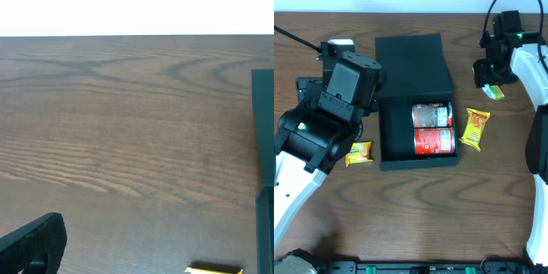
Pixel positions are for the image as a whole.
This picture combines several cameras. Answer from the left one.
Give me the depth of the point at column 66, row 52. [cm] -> The depth is 61.8 centimeters.
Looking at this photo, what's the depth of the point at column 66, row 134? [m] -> Around 0.515 meters.
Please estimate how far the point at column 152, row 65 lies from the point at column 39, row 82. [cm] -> About 25.7 centimeters, straight-line.
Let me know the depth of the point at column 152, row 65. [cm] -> Close to 52.4 centimeters.
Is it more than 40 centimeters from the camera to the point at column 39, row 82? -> Yes.
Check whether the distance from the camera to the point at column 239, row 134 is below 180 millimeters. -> No.
